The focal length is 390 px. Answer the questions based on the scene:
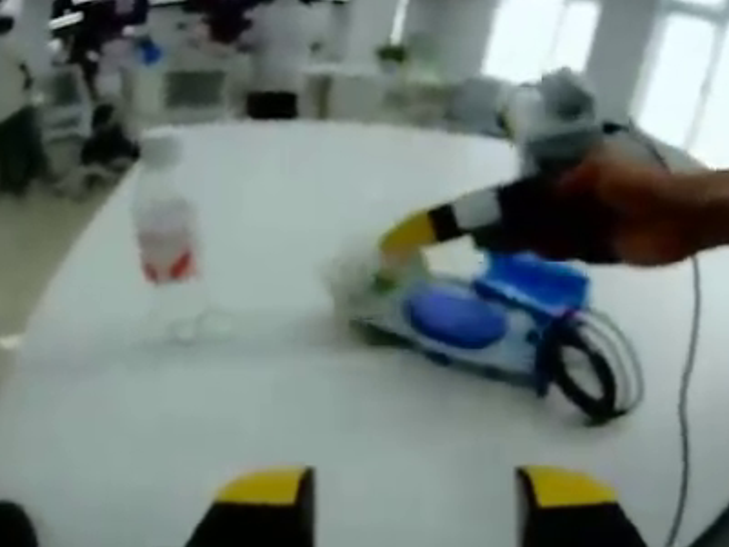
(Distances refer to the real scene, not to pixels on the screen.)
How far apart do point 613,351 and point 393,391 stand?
26.3 centimetres

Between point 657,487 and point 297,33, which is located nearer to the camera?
point 657,487

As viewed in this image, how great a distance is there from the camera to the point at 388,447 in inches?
9.91

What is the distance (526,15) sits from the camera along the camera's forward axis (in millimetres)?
3283

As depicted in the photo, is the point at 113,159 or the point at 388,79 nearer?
the point at 113,159

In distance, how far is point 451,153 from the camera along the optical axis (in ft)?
3.146

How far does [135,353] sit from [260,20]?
2630mm

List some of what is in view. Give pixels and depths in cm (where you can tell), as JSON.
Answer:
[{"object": "white table", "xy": [359, 431], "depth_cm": 26.2}, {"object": "clear water bottle", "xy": [169, 237]}]

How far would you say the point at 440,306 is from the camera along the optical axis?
37.7 centimetres

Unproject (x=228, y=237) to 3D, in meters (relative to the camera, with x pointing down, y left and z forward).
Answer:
(-0.048, 0.174, 0.473)

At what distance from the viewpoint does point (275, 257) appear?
1.456 ft

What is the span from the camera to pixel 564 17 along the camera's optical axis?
2792 millimetres

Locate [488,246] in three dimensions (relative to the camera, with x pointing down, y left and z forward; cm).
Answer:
(-2.2, -9.2, 28.1)

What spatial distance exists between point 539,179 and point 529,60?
4128 mm

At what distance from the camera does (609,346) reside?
0.370 metres

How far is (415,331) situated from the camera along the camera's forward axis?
346 mm

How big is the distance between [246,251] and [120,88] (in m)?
3.410
